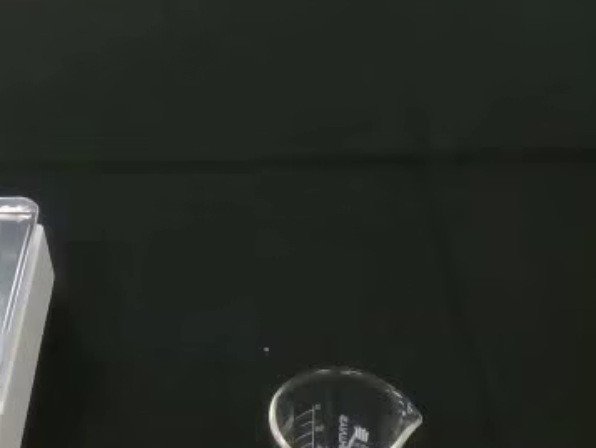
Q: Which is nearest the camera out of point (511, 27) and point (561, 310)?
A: point (561, 310)
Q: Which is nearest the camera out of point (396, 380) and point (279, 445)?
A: point (279, 445)
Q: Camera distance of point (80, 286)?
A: 68.9cm
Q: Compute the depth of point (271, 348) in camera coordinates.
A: 65.3cm
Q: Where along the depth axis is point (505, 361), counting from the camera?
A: 65.1cm
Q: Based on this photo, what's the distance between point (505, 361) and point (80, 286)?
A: 28.3cm
